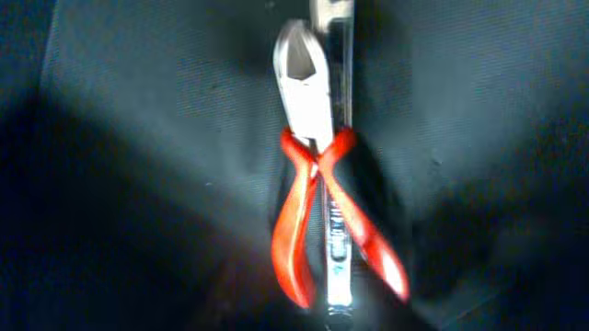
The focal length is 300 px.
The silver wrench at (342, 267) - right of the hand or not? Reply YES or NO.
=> YES
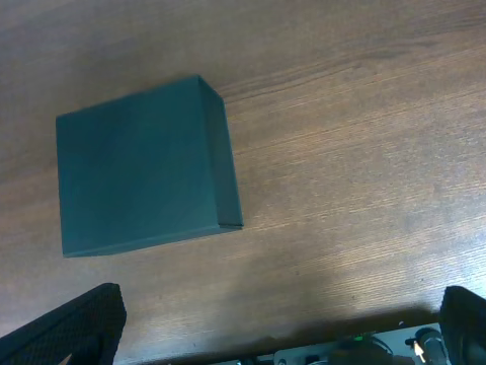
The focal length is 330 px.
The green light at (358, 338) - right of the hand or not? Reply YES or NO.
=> YES
